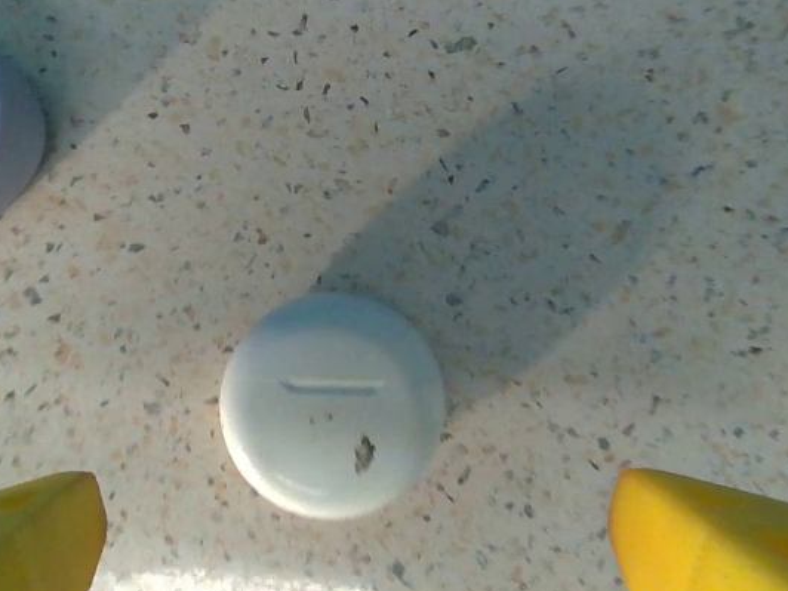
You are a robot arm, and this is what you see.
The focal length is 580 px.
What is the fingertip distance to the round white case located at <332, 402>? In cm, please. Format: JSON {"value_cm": 3}
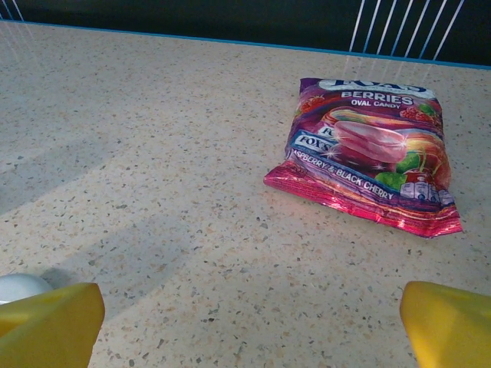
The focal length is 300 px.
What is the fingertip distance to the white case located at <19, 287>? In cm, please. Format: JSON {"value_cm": 13}
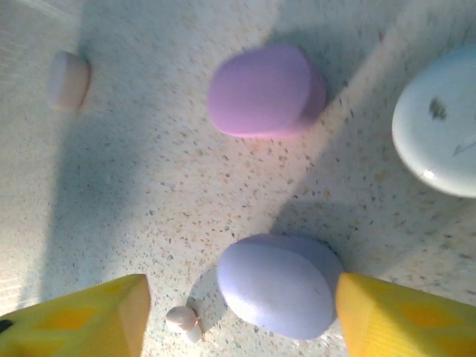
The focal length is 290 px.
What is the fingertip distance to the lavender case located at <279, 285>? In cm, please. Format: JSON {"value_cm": 3}
